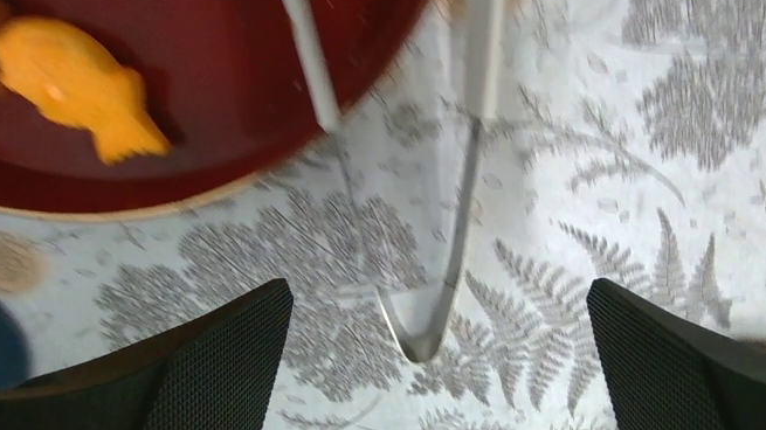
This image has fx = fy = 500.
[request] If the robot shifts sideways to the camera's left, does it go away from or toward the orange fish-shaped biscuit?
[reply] Toward
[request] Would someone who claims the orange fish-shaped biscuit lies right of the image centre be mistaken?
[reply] Yes
